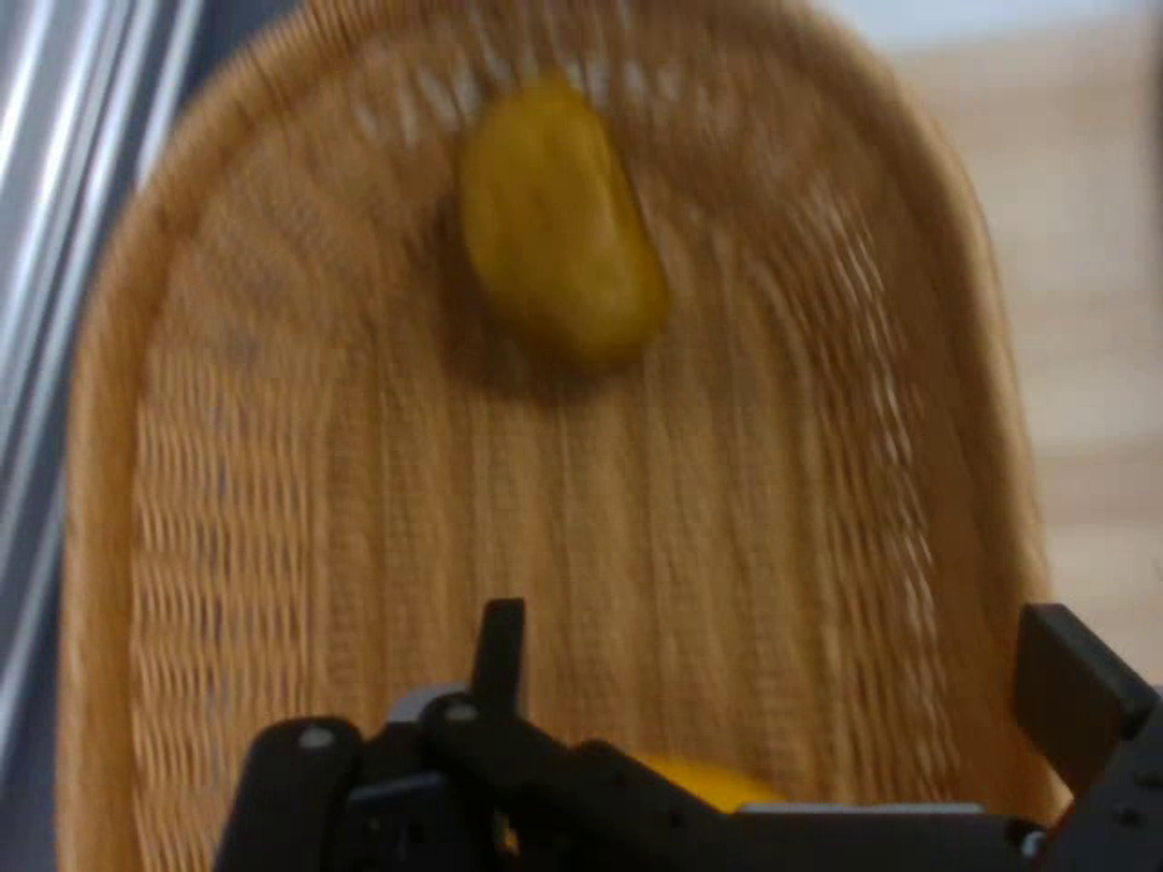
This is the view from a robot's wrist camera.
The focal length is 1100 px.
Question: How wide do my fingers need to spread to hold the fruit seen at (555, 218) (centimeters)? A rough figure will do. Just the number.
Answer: 5

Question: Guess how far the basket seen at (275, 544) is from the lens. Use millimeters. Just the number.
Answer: 357

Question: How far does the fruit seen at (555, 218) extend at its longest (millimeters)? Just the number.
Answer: 87

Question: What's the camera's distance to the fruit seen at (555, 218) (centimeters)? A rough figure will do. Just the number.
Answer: 32

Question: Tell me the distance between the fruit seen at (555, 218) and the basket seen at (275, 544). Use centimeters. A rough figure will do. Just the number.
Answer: 14

